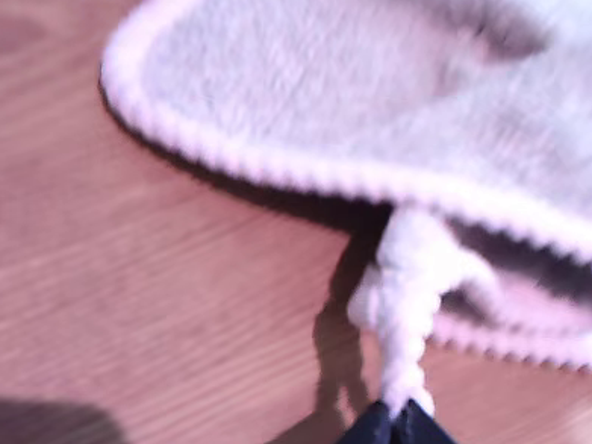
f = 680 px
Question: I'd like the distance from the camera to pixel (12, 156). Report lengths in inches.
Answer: The camera is 6.7 in from pixel (12, 156).

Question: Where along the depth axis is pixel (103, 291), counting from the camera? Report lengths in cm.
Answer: Estimated at 15.8 cm.

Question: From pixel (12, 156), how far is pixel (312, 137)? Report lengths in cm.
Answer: Roughly 7.4 cm.

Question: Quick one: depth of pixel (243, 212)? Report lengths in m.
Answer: Approximately 0.182 m.

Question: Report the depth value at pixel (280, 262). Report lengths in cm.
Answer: Around 17.6 cm.

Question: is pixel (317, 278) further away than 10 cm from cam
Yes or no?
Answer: Yes.

